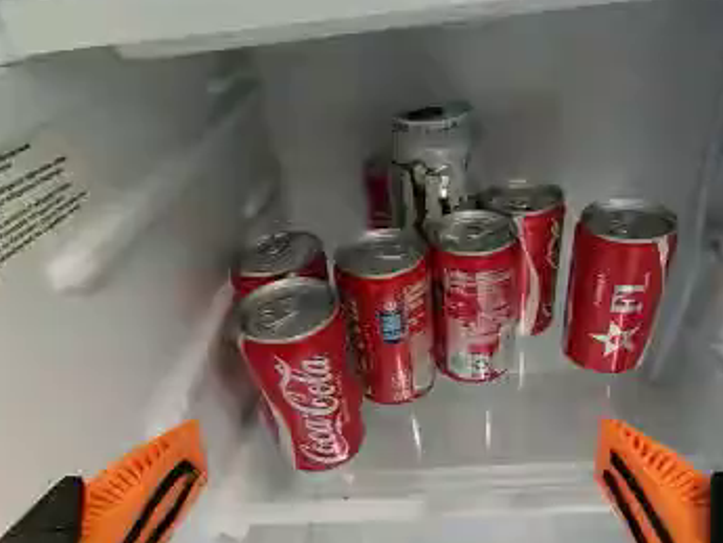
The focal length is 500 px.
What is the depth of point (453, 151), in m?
0.318
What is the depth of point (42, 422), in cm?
16.7
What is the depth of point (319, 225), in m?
0.466
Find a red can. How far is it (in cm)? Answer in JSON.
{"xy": [623, 240], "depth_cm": 28.2}
